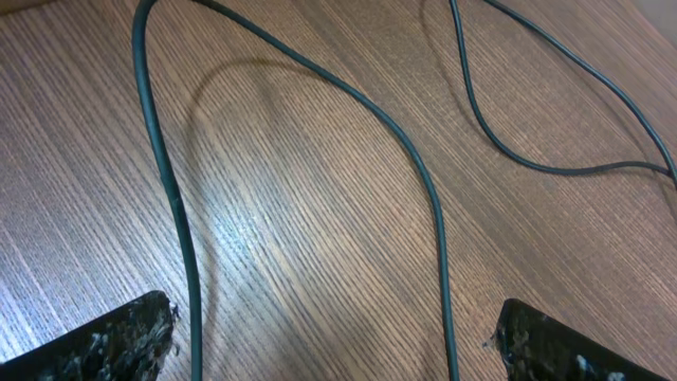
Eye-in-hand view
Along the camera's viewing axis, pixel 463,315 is 17.6 cm out.
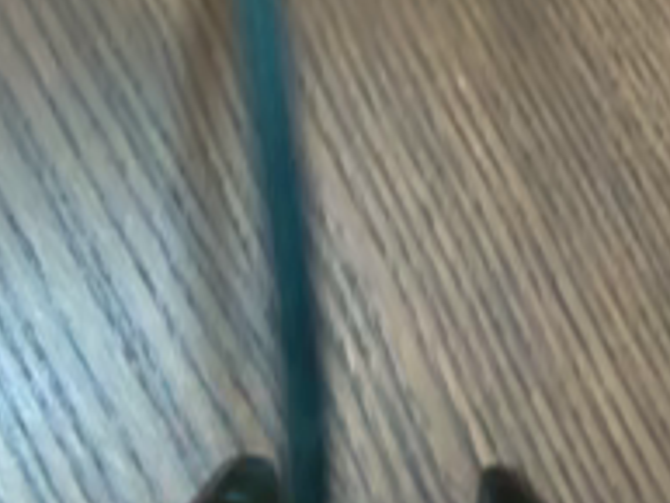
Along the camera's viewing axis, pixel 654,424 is 14.7 cm out.
